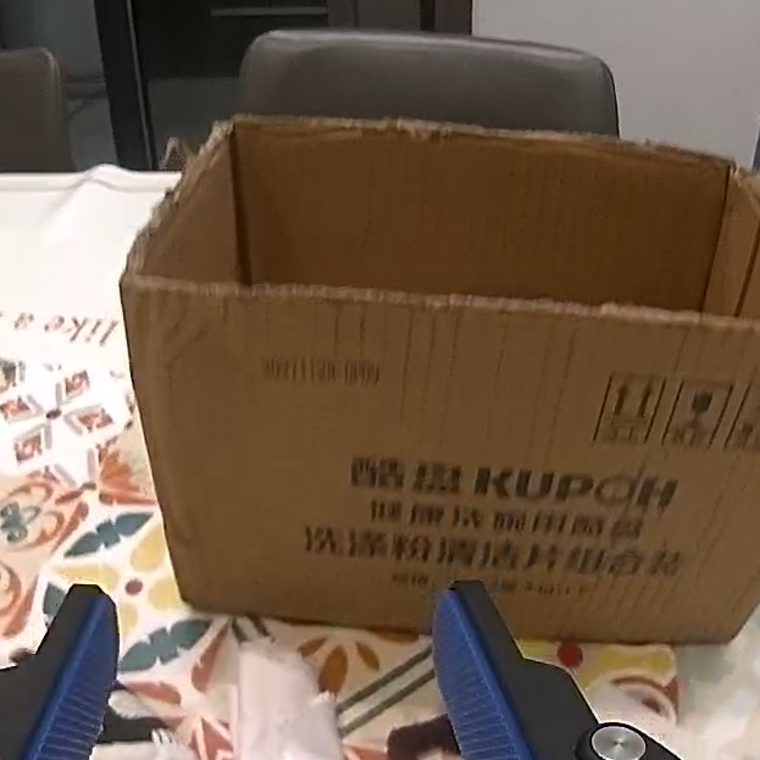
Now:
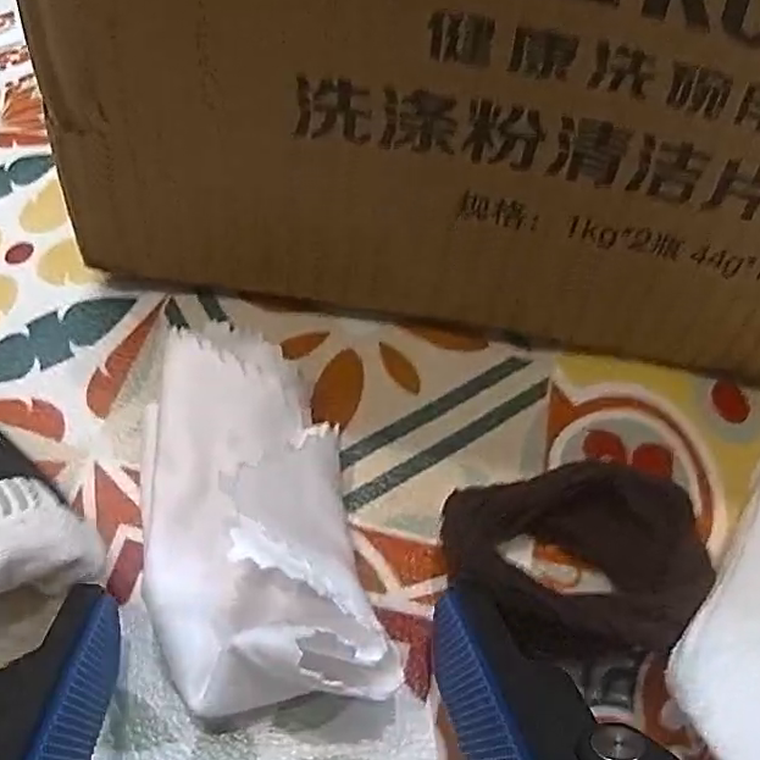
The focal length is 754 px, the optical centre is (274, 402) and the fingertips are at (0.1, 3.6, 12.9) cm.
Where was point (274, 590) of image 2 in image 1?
out of view
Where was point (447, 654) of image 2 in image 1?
out of view
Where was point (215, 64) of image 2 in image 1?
[262, 520]
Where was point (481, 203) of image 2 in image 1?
[404, 576]
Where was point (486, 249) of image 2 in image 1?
[410, 595]
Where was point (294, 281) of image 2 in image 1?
[305, 610]
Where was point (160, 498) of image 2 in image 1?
[244, 737]
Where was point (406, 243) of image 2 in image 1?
[366, 593]
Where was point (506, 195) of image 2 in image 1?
[417, 572]
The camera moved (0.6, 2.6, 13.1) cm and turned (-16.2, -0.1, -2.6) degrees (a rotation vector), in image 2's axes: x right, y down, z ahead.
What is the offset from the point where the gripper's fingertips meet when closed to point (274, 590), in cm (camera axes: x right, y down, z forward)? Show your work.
In image 1: out of view, so can't triangulate
Depth ≈ 11.2 cm
Right of the camera = (x - centre x) · depth / focal length = (274 - 274) · 11.2 / 754 = 0.0 cm
Down from the camera = (y - centre y) · depth / focal length = (590 - 402) · 11.2 / 754 = 2.8 cm
Offset = (right, down, depth) - fingertips = (0.0, 2.8, 11.2) - (0.1, 3.6, 12.9) = (-0.1, -0.8, -1.7) cm
Between the fingers? maybe
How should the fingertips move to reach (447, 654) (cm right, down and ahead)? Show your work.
In image 1: out of view, so can't triangulate
Depth ≈ 11.1 cm
Right of the camera ≈ 2.7 cm
Down from the camera ≈ 3.9 cm
Offset = (right, down, depth) - fingertips = (2.7, 3.9, 11.1) - (0.1, 3.6, 12.9) = (2.6, 0.3, -1.8) cm
Between the fingers? maybe
